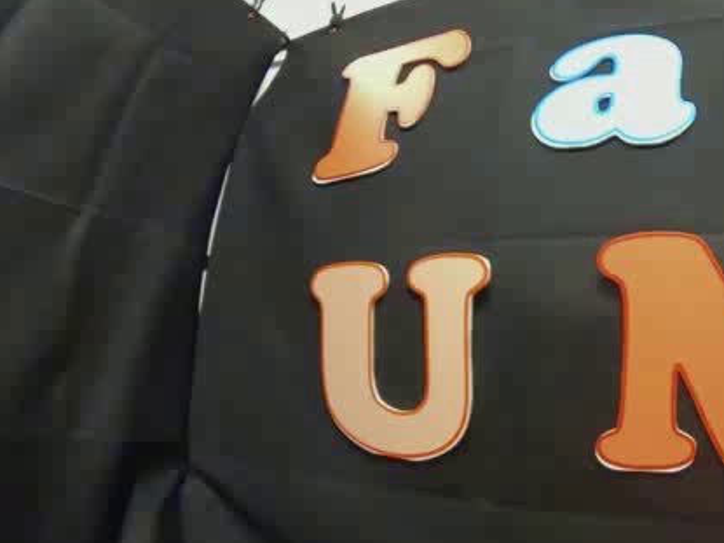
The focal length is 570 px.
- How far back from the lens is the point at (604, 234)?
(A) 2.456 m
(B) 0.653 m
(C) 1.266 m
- (B) 0.653 m
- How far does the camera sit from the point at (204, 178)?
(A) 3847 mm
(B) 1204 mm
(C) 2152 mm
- (B) 1204 mm
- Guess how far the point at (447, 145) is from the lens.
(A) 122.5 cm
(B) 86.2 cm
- (B) 86.2 cm
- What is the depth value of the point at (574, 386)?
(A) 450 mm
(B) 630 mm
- (B) 630 mm
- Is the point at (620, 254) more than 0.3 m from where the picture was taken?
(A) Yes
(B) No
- (A) Yes
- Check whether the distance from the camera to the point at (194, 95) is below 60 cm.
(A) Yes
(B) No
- (B) No
